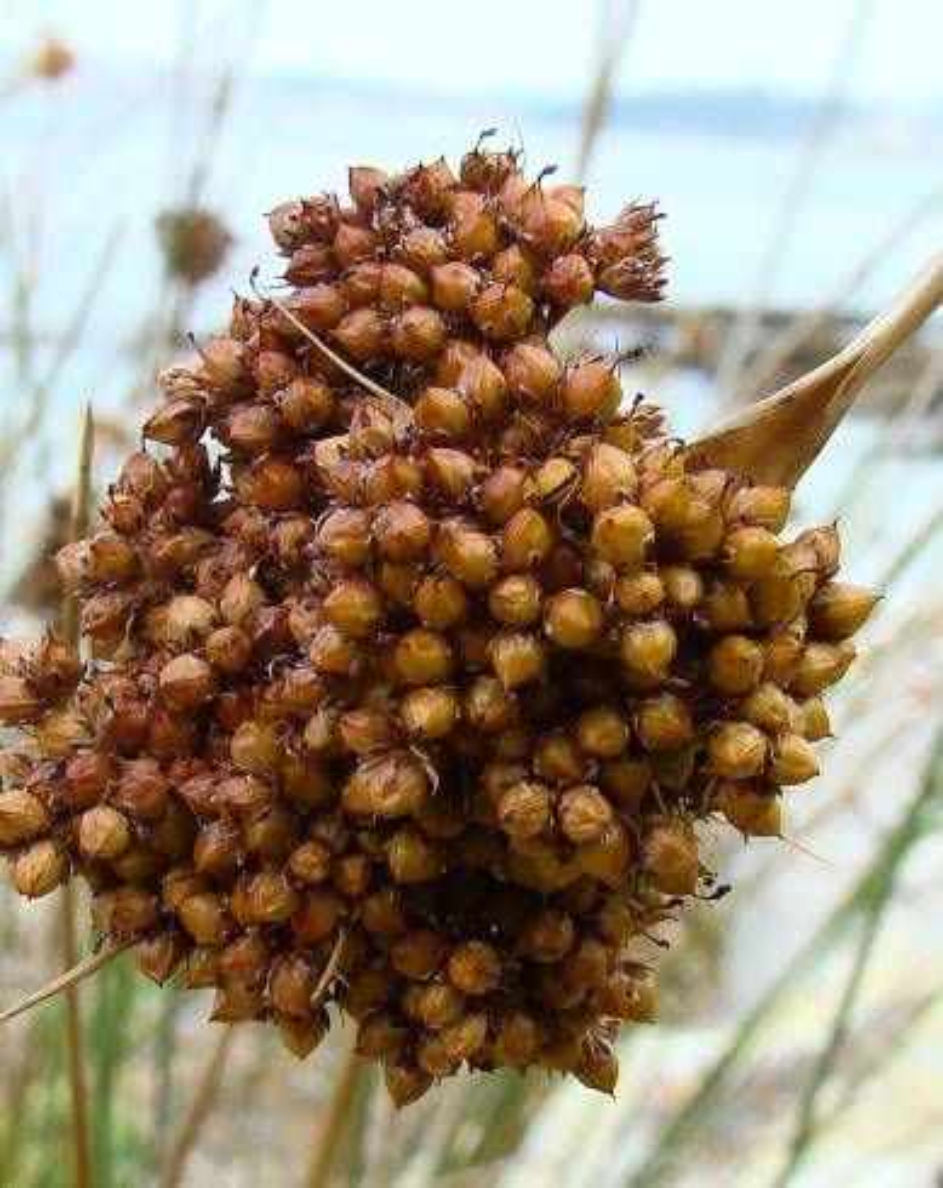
distance from the dry grass blade seen at (x=333, y=352) to the dried seed pod seen at (x=672, y=857): 4 centimetres
range to the dry grass blade seen at (x=333, y=352): 19 centimetres
camera range to the dried seed pod seen at (x=672, y=857): 18 centimetres
